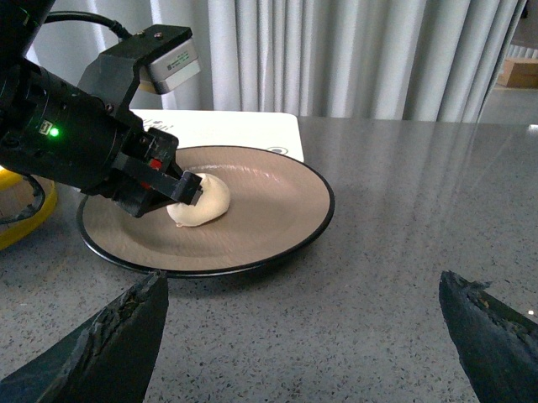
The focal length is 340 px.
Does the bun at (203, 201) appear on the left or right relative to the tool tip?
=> It's left for the bun at (203, 201).
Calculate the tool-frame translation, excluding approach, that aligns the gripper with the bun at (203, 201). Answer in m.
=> The alignment correction needed for the bun at (203, 201) in the gripper frame is 0.065m to the left and 0.070m down.
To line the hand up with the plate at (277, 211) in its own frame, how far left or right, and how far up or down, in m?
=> Move the gripper 0.001m to the left and 0.096m down.
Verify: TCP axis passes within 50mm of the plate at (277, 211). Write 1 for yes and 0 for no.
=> 0
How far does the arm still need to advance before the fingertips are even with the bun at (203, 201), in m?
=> About 0.173m along the axis.
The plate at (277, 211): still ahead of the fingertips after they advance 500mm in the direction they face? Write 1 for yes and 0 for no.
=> 0
